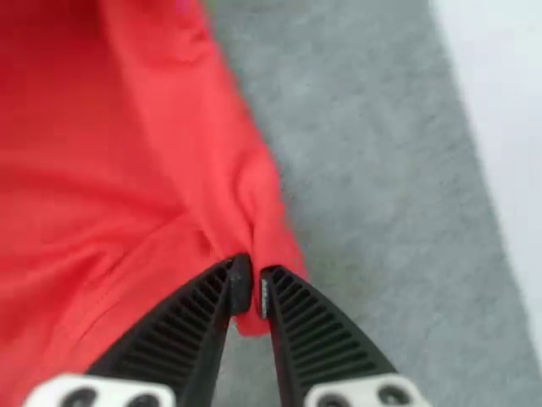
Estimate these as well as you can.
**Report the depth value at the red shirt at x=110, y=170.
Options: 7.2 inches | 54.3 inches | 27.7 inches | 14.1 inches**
7.2 inches

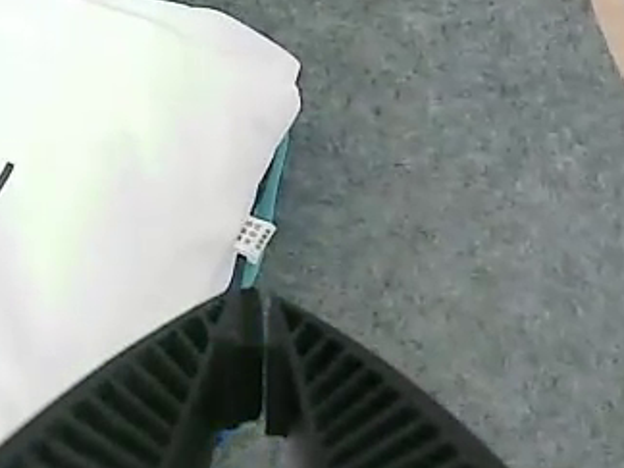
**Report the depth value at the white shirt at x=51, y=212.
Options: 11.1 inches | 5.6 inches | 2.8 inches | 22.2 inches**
11.1 inches

